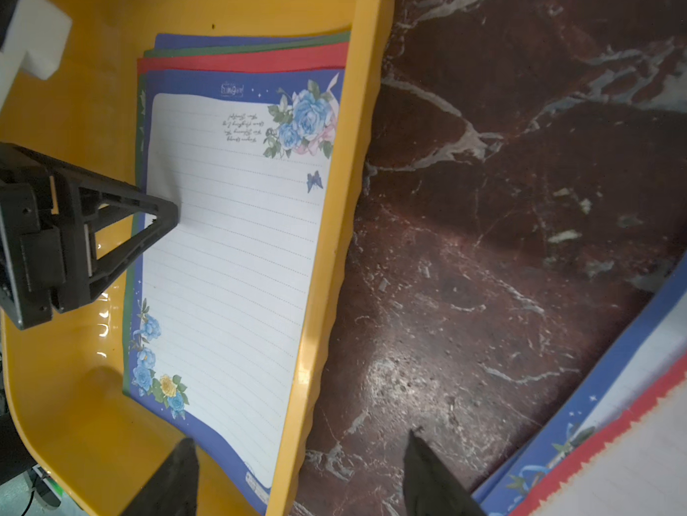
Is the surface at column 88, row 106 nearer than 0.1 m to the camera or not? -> no
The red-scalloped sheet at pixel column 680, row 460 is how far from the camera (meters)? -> 0.154 m
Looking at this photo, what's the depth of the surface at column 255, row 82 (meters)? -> 0.192 m
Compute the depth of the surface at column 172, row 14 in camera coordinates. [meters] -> 0.210 m
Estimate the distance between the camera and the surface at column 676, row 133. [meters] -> 0.146 m
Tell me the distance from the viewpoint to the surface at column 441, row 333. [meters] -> 0.183 m
